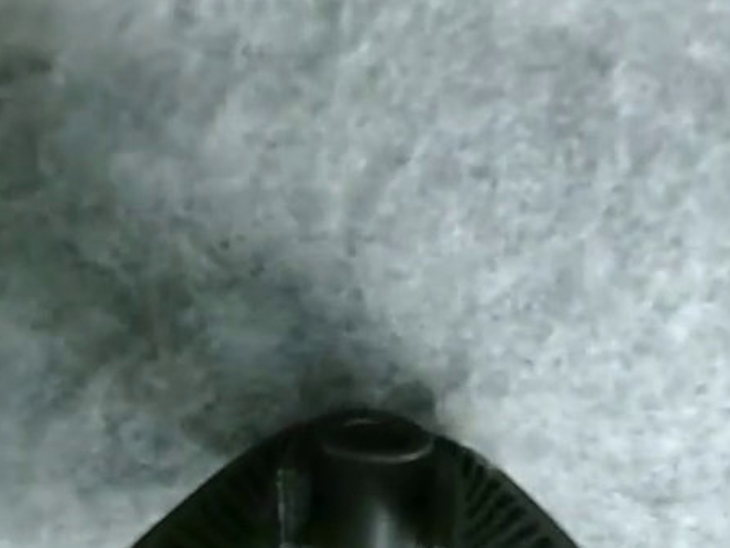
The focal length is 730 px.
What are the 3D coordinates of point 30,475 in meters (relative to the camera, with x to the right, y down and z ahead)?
(-0.061, 0.037, 0.136)

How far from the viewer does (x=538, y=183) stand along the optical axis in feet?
0.390

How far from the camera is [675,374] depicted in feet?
0.416

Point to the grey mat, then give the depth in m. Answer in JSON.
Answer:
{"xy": [641, 163], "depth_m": 0.118}

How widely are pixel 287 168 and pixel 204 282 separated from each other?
0.024 metres

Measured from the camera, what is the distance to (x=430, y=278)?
4.88 inches

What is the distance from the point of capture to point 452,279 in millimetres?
124

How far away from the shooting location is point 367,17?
113mm

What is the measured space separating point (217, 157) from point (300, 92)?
0.055 feet

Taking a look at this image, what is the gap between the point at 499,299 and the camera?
124 millimetres

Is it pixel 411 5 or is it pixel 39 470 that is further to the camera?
pixel 39 470

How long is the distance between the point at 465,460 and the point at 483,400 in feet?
0.065

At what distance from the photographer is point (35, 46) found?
11.6 cm

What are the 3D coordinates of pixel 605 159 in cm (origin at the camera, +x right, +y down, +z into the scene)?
(3.9, -1.8, 11.8)

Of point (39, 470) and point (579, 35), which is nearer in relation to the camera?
point (579, 35)

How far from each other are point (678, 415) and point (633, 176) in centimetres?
4.4

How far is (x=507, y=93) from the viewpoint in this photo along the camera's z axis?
0.116 meters
